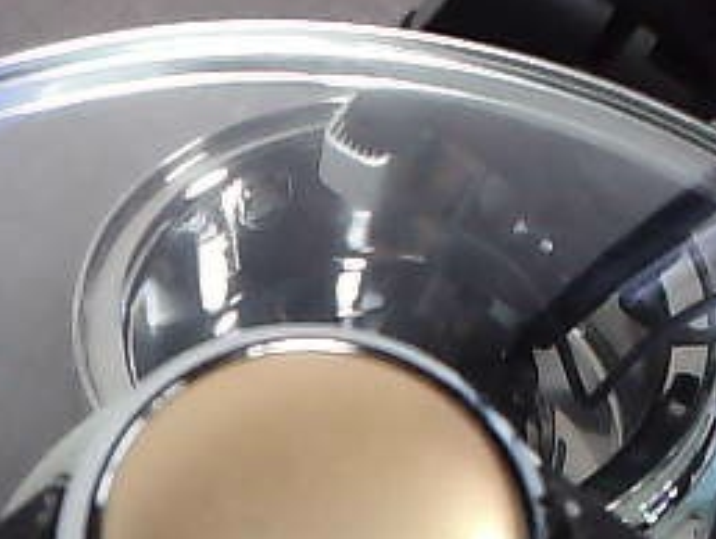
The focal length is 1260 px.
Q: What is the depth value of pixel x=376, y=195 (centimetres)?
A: Estimated at 20.4 cm.
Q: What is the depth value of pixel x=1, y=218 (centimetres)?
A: Estimated at 18.7 cm.
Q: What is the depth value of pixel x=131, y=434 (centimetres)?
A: Estimated at 10.8 cm.
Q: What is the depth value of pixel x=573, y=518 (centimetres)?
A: Estimated at 11.6 cm.
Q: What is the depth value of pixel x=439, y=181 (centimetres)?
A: Estimated at 20.4 cm.
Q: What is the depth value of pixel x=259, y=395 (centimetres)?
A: Estimated at 11.0 cm.
